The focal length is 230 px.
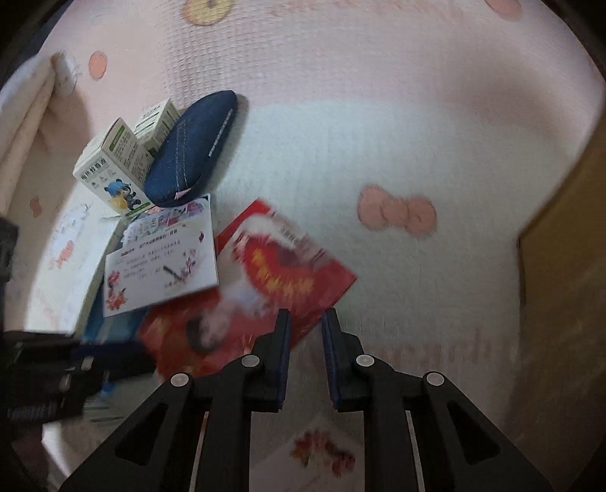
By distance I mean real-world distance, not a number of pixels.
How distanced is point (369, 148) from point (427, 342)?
13.4 centimetres

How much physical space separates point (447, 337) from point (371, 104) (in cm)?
20.1

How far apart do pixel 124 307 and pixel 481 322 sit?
209 mm

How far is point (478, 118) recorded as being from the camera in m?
0.15

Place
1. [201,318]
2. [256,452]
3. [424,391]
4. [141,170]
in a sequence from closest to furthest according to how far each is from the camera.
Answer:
[424,391] → [256,452] → [201,318] → [141,170]

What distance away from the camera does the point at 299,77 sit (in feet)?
0.62

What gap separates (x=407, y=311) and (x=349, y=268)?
0.04m

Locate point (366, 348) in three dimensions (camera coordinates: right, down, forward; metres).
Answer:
(0.030, 0.044, 0.101)

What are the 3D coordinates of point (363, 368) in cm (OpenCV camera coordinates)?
(2.0, 3.7, 6.8)

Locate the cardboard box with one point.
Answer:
[561, 303]

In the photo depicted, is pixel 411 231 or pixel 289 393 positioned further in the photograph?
pixel 411 231

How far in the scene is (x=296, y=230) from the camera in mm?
129

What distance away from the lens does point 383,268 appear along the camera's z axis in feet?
0.38

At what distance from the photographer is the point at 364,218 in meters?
0.13

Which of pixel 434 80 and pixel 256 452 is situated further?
pixel 434 80

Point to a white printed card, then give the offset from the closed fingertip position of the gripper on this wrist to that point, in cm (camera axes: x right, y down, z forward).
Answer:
(163, 257), offset (-8.9, -3.5, -0.2)

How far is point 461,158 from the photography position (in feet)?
0.45

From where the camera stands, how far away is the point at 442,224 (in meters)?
0.12

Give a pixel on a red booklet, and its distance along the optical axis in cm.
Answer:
[288, 272], 12.1 cm

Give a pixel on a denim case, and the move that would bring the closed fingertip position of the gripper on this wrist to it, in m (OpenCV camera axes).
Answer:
(193, 147), offset (-0.087, -0.121, 0.024)

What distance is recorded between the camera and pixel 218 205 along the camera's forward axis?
153mm
